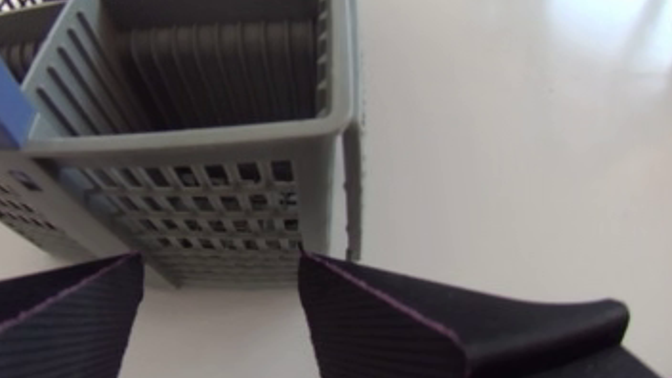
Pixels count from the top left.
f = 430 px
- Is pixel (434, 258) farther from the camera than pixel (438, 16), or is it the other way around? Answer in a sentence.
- Pixel (438, 16) is more distant.
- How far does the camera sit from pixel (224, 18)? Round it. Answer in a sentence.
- I'd estimate 13 centimeters.
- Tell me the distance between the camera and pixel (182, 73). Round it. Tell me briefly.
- Looks like 14 centimeters.
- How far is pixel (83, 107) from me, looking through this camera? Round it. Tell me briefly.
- 12 centimeters from the camera.
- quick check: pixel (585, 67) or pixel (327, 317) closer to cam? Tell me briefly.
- Looks like pixel (327, 317).
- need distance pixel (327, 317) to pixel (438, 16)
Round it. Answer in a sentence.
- It comes to 22 centimeters.
